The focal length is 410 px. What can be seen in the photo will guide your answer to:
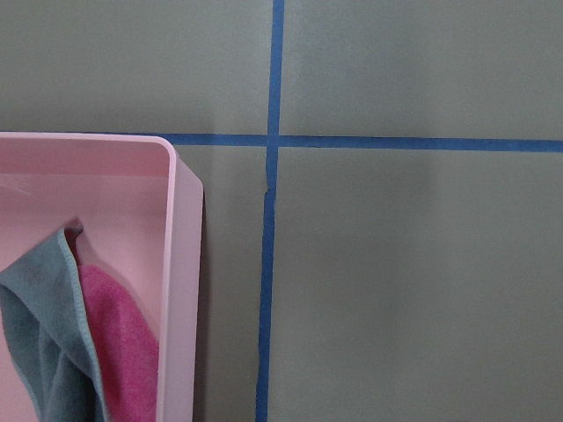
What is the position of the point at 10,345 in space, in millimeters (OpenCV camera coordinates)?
(-228, 114, 339)

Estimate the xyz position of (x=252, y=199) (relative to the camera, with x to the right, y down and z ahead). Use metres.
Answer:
(-0.027, -0.009, 0.357)

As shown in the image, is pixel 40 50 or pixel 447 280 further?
pixel 40 50

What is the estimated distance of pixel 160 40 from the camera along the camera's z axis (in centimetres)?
37.2

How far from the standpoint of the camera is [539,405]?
33.1cm

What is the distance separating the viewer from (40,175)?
0.368 m

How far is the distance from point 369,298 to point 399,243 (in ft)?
0.177

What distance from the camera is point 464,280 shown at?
1.122ft

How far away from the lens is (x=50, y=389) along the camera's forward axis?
12.50 inches

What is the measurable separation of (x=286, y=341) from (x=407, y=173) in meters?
0.178

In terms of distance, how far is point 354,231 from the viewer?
350 mm

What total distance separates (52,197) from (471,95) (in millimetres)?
381

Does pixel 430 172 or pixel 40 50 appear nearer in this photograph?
pixel 430 172

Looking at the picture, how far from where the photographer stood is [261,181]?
0.358 metres

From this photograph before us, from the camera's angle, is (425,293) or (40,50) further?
(40,50)

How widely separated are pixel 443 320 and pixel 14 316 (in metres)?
0.358

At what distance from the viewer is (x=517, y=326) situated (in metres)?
0.337

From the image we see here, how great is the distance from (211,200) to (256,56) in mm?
135

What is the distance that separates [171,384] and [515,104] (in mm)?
351

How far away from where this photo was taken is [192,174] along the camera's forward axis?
12.18 inches

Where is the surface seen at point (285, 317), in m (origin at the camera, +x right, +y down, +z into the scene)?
(0.002, 0.093, 0.348)
